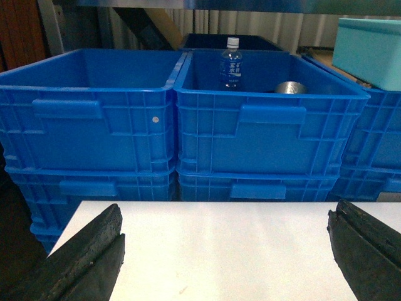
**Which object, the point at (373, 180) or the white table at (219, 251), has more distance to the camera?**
point at (373, 180)

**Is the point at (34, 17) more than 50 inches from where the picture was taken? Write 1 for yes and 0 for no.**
0

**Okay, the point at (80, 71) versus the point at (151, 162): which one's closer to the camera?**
point at (151, 162)

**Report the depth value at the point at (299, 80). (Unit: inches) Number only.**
27.0

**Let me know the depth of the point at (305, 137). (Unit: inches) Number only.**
17.1

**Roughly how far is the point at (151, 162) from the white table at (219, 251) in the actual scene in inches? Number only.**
7.4

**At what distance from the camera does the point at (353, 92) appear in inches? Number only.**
17.0

